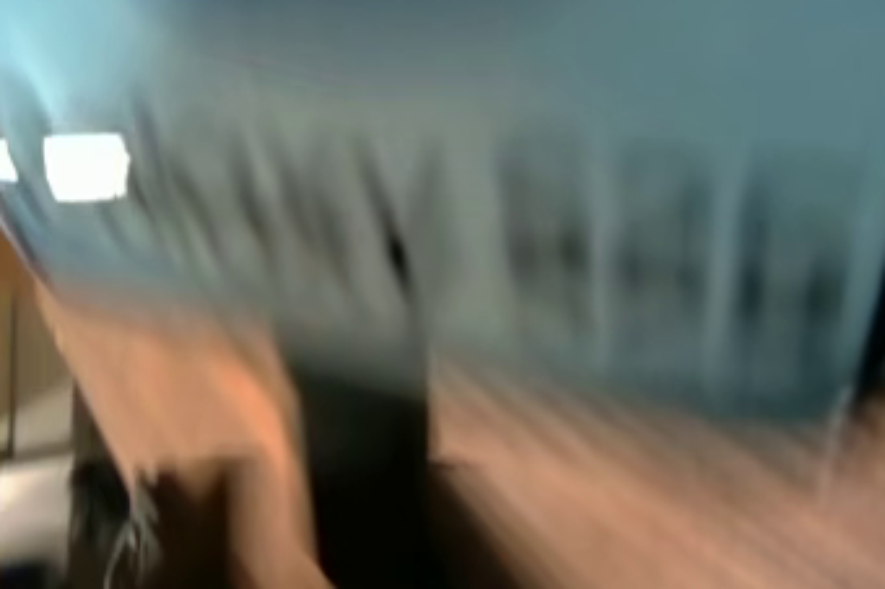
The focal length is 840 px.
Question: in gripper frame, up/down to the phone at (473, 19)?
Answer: The phone at (473, 19) is 2.3 in up.

